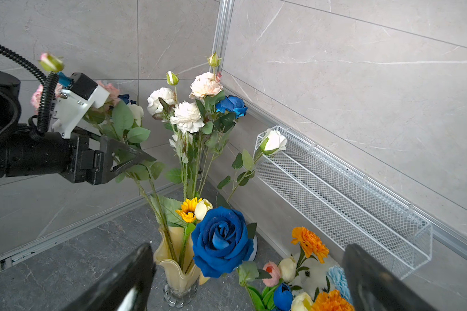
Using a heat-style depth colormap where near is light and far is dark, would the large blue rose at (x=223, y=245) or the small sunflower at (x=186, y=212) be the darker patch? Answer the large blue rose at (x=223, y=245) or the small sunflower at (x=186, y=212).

the small sunflower

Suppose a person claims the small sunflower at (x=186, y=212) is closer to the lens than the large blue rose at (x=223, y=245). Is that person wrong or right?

wrong

